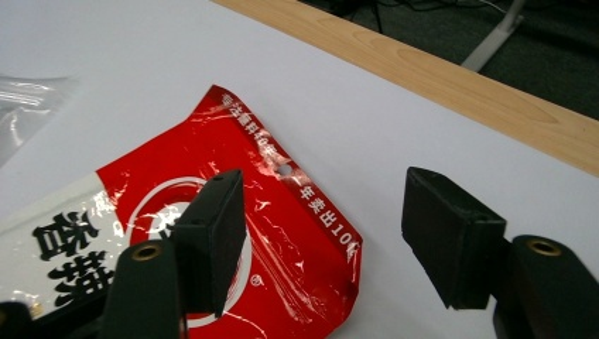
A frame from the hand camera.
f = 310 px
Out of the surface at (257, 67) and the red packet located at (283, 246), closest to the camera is the red packet located at (283, 246).
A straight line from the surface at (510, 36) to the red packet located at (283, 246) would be 161 centimetres long.
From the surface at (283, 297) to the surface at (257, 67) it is 18 centimetres.
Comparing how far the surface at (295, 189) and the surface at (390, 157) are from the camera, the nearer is the surface at (295, 189).
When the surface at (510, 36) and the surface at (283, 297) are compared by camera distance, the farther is the surface at (510, 36).
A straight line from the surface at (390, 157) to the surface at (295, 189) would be 7 centimetres long.
